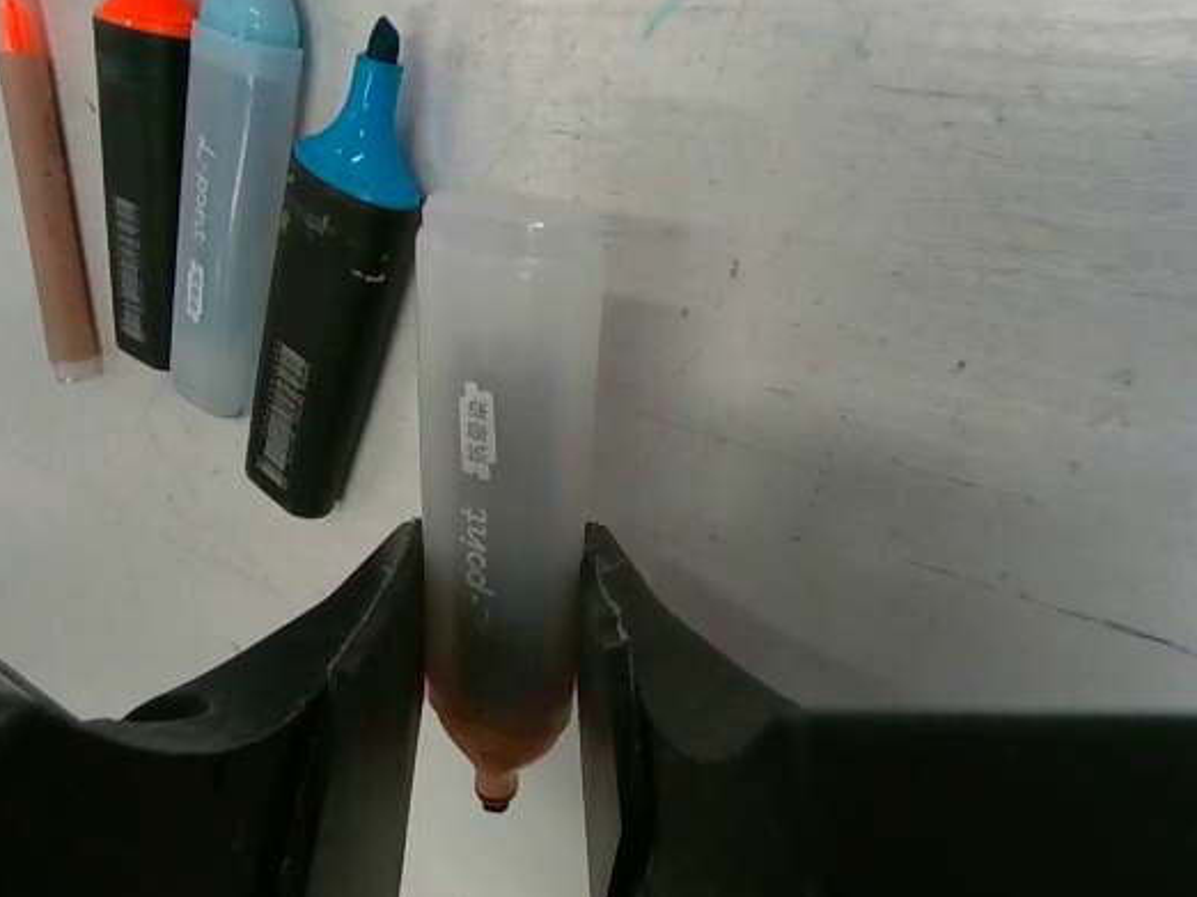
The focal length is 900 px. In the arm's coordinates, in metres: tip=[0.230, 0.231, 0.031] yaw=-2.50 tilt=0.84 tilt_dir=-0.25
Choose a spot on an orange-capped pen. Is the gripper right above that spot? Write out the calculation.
Orange-capped pen: at (42, 168)
Where the gripper would land: (568, 516)
Error right in the image ≈ -0.149 m
Error up in the image ≈ 0.064 m
Image right, in the arm's axes = (cos(yaw), sin(yaw)) = (cos(-2.50), sin(-2.50)) = (-0.801, -0.598)
Image up, in the arm's axes = (-sin(yaw), cos(yaw)) = (0.598, -0.801)
Move = error right × image right + error up × image up = -0.149 × (-0.801, -0.598) + 0.064 × (0.598, -0.801) = (0.158, 0.038) m
Goal = tip + move = (0.230, 0.231) + (0.158, 0.038) = (0.388, 0.269) m
Distance to move = √(0.158² + 0.038²) = 0.163 m
Lined up (within 0.02 m)? 0.163 ≥ 0.02, so no
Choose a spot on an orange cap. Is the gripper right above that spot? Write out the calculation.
Orange cap: at (147, 3)
Where the gripper would land: (568, 516)
Error right in the image ≈ -0.088 m
Error up in the image ≈ 0.093 m
Image right, in the arm's axes = (cos(yaw), sin(yaw)) = (cos(-2.50), sin(-2.50)) = (-0.801, -0.598)
Image up, in the arm's axes = (-sin(yaw), cos(yaw)) = (0.598, -0.801)
Move = error right × image right + error up × image up = -0.088 × (-0.801, -0.598) + 0.093 × (0.598, -0.801) = (0.126, -0.022) m
Goal = tip + move = (0.230, 0.231) + (0.126, -0.022) = (0.356, 0.209) m
Distance to move = √(0.126² + (-0.022)²) = 0.128 m
Lined up (within 0.02 m)? 0.128 ≥ 0.02, so no
